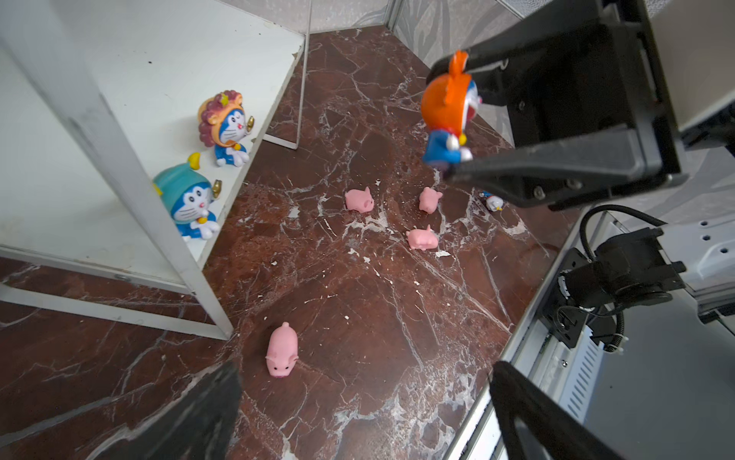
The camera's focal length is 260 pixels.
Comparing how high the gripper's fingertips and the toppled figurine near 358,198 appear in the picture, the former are lower.
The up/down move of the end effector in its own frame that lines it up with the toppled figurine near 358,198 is 0.051 m down.
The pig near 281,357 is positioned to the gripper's left.
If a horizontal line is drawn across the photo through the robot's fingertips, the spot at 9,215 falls above it.
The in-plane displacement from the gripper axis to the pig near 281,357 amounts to 0.085 m left and 0.143 m down.
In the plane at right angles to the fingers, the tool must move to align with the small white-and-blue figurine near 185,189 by 0.092 m left and 0.045 m up.
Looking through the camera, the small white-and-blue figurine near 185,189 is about 0.133 m away.
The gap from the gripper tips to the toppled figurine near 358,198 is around 0.318 m.
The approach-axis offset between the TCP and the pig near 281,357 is 0.123 m.
